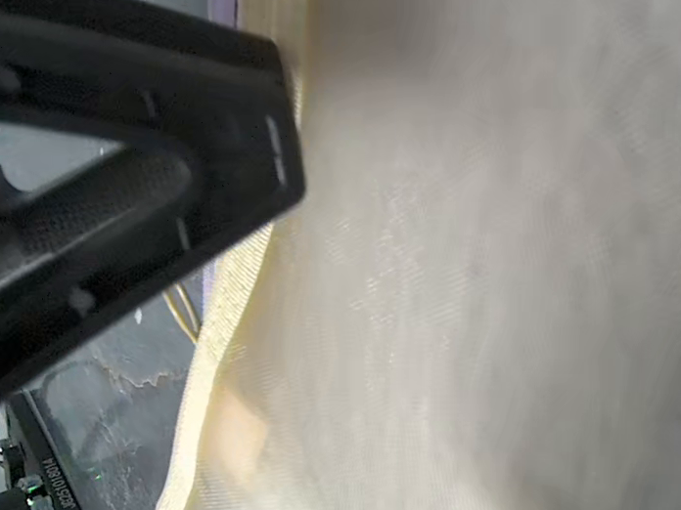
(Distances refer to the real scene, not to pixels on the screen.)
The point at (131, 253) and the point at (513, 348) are 2.4in apart.
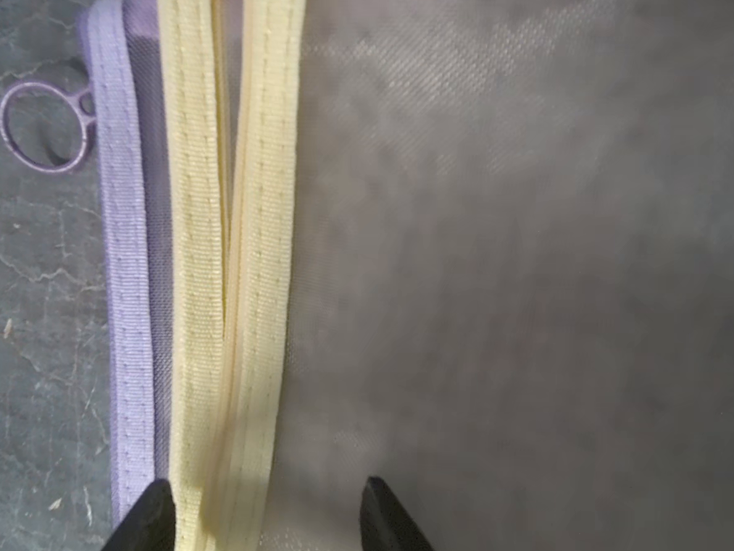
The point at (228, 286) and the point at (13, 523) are 4.4in apart.
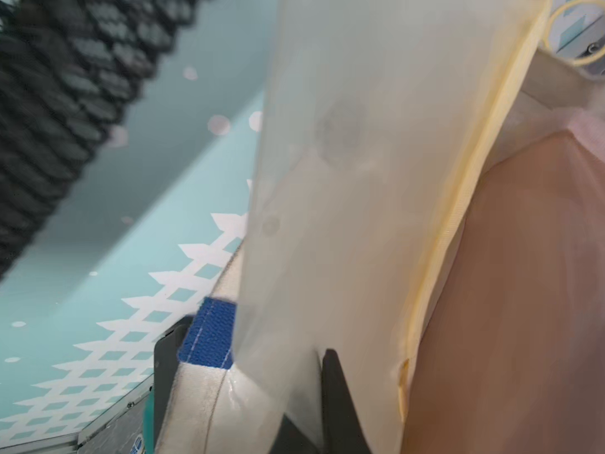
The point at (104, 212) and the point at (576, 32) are 22.1in apart.
